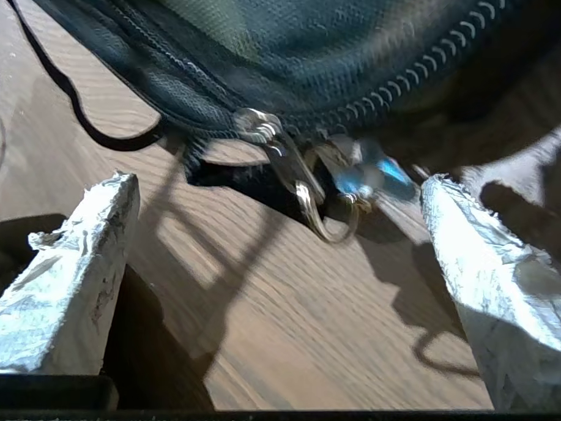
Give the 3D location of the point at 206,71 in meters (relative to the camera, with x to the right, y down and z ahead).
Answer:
(-0.018, -0.034, 0.096)

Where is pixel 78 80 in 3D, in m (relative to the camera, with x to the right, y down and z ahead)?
(-0.203, -0.131, 0.381)

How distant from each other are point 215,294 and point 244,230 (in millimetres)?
67

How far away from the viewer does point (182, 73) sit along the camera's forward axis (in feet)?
0.34

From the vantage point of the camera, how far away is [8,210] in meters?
0.50

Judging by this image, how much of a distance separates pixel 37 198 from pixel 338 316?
1.294 ft

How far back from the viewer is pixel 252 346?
31.8 centimetres

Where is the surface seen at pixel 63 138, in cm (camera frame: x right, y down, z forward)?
(-23.6, -7.8, 41.1)

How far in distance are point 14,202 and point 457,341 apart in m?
0.53

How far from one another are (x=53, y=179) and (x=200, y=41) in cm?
41.6

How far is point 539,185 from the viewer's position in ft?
0.68

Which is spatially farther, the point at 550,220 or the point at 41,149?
the point at 41,149

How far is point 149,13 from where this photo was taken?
101 millimetres

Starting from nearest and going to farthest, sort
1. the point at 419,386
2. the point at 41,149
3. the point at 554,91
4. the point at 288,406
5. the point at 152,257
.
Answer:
1. the point at 554,91
2. the point at 419,386
3. the point at 288,406
4. the point at 152,257
5. the point at 41,149

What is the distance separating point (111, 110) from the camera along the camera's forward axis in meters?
0.36

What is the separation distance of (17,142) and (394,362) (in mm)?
486

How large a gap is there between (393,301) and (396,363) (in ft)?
0.14

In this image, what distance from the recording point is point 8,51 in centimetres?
44.2

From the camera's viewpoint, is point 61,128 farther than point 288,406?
Yes

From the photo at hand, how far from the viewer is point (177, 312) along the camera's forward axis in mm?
358

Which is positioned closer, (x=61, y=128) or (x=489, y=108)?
(x=489, y=108)

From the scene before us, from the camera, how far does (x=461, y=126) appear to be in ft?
0.72

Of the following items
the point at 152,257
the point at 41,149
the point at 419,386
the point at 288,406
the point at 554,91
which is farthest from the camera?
the point at 41,149
